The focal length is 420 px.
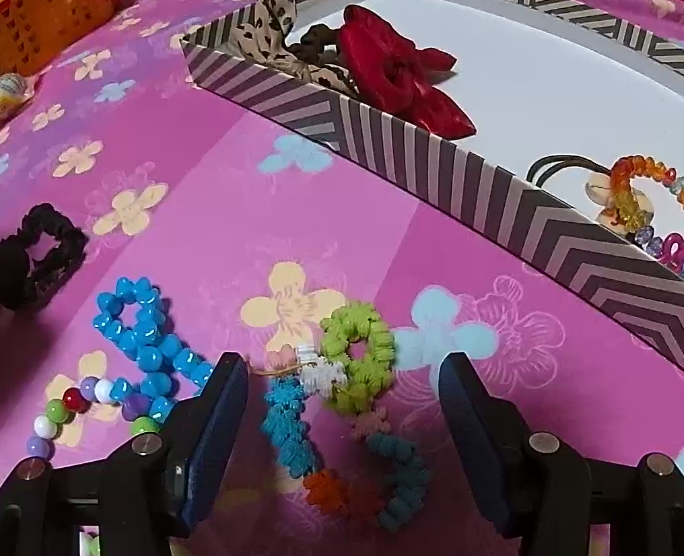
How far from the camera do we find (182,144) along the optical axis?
214 millimetres

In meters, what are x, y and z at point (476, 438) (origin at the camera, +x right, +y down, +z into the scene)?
(0.030, 0.036, 0.085)

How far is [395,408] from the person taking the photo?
0.404 feet

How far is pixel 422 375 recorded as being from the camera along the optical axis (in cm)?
12.8

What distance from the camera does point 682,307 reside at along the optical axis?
0.10 meters

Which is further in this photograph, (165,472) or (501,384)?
(501,384)

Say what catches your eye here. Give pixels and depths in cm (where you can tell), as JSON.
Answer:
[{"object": "rainbow bead bracelet", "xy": [662, 202]}, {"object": "multicolour knitted bracelet", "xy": [352, 425]}, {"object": "leopard bow", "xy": [276, 15], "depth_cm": 20.9}, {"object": "mixed bead bracelet", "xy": [84, 405]}, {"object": "blue bead bracelet", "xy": [145, 338]}, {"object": "striped box", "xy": [467, 190], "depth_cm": 14.2}]

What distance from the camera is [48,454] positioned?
0.12 meters

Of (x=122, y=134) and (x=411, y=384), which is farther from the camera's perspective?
(x=122, y=134)

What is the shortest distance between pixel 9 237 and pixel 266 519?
214 mm

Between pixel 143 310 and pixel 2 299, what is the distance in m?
0.10

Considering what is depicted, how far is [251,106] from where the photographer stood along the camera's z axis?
0.710ft

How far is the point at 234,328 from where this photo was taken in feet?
0.47

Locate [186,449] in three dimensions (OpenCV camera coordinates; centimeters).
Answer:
(-3.2, 3.5, 7.6)

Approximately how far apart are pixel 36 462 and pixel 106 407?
70 mm

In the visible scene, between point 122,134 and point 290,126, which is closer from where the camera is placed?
point 290,126

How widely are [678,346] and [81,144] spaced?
34.2 cm

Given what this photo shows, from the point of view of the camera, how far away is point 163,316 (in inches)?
5.58
